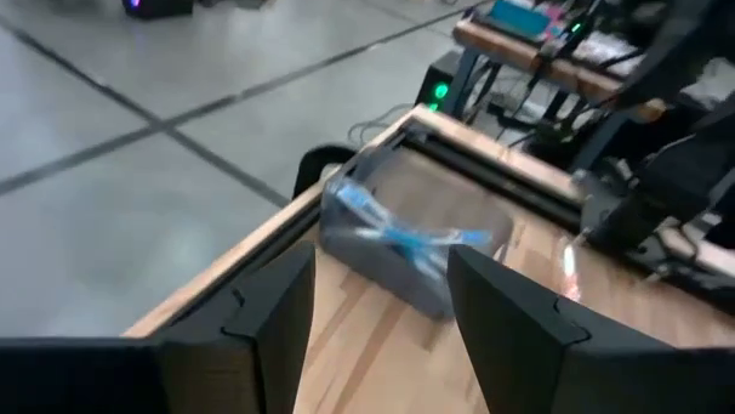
gripper has to go left to reach the bin seen at <410, 239>? (Y/N) Answer: N.
Estimate the distance between the camera and the bin seen at <410, 239>. Answer: 44.6 centimetres.
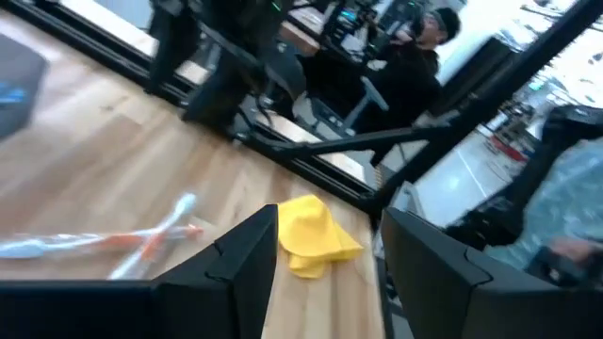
Estimate the distance between the camera and the yellow cloth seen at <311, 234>. Answer: 46.3 centimetres.
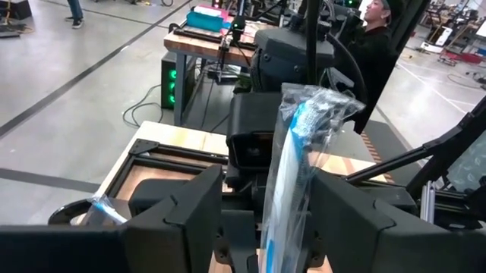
Estimate the distance between the camera and the toothbrush seen at <292, 152>. Answer: 9.5 centimetres.
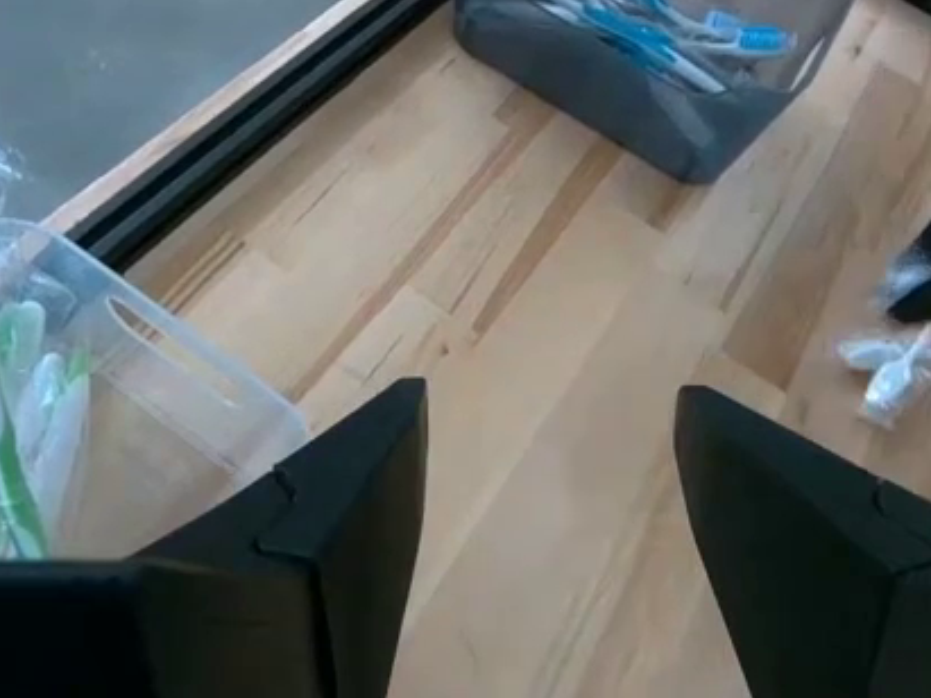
Estimate the distance between the camera and the dark bin seen at <655, 23>. Answer: 40.8 centimetres.
